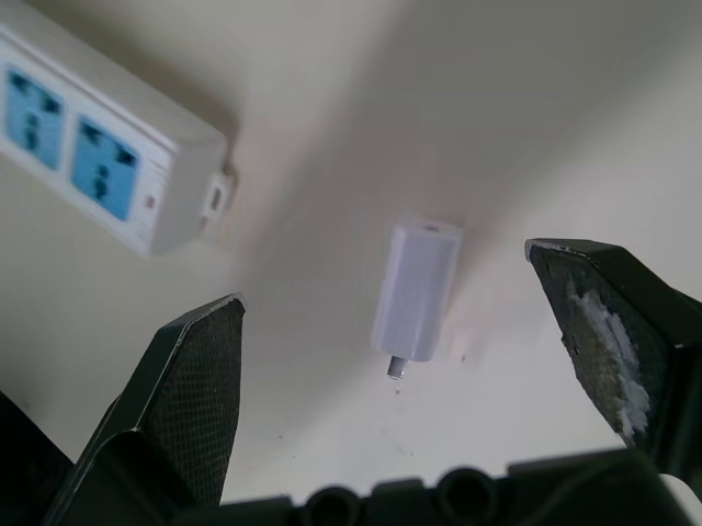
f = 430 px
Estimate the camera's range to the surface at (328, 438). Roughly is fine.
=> ~21 cm
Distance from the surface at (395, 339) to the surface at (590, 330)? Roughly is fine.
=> ~10 cm
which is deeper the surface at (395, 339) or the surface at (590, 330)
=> the surface at (395, 339)
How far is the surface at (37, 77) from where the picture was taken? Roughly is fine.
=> ~18 cm
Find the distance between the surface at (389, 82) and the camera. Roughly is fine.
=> ~16 cm
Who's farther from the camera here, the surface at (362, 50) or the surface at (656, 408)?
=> the surface at (362, 50)
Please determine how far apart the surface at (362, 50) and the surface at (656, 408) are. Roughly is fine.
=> ~15 cm
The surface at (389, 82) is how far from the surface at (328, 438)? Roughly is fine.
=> ~16 cm
